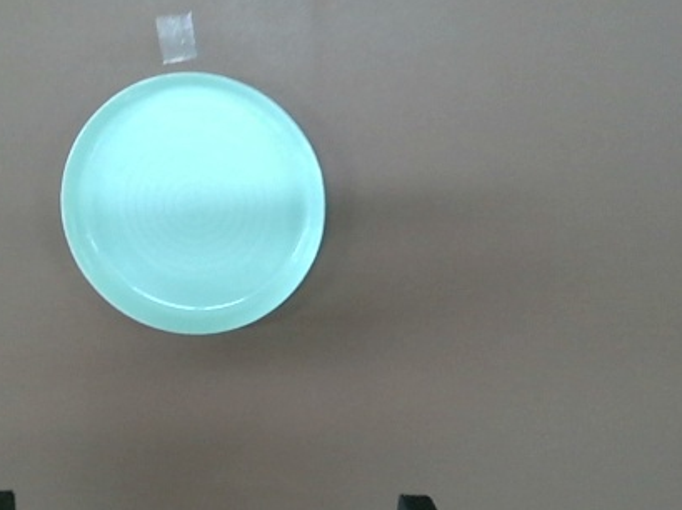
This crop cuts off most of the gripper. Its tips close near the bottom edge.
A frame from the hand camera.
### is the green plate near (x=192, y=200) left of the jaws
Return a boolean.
true

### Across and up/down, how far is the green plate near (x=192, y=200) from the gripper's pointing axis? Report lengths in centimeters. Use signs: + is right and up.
[-3.0, 8.1]

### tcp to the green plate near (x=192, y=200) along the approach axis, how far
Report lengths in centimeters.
30.8

